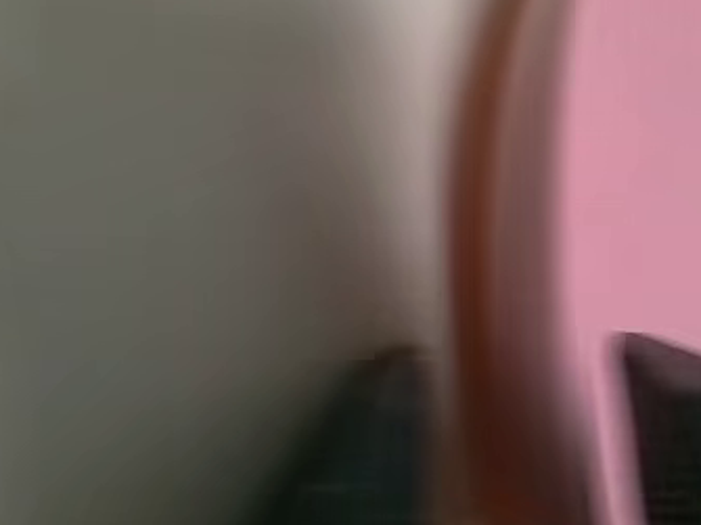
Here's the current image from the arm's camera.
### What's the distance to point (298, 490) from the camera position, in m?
About 0.069m

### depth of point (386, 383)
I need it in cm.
About 8.4cm

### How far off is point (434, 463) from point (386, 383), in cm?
About 1.6cm

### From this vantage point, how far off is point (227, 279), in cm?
About 8.9cm

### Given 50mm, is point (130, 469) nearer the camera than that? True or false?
False

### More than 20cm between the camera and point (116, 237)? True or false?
False

